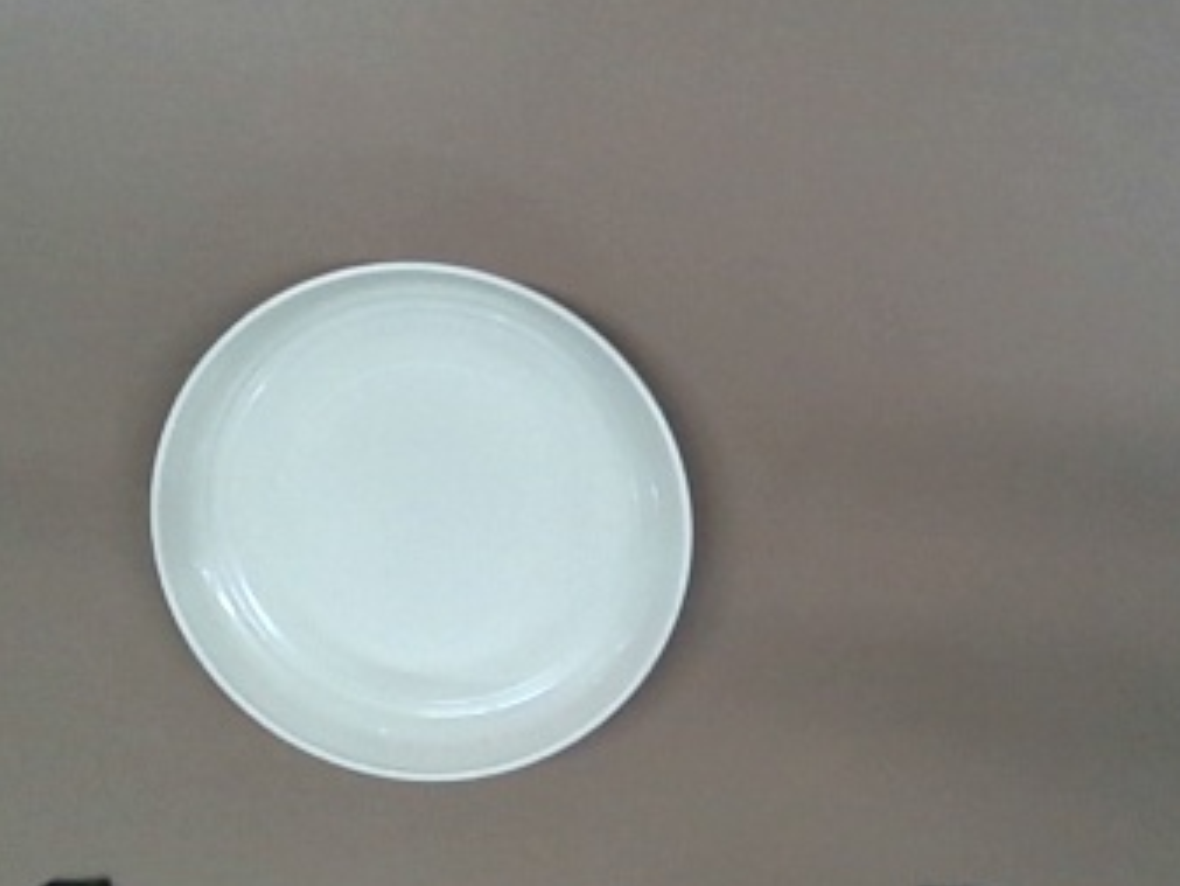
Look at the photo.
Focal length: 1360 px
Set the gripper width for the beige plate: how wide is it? 0.200 m
